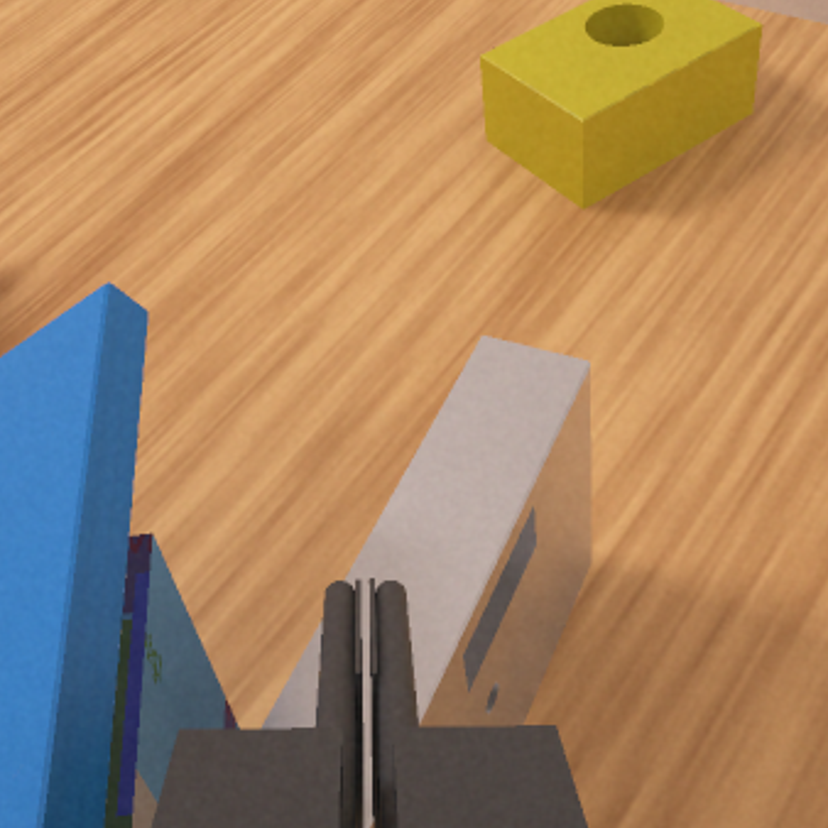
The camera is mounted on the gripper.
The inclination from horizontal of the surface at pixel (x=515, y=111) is 90°.
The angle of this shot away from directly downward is 41°.
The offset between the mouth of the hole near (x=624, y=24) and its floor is 1.2 centimeters.
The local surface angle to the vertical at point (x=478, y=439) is 90°.
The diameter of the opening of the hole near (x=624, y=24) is 2.2 centimeters.
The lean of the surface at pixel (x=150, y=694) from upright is 2°.
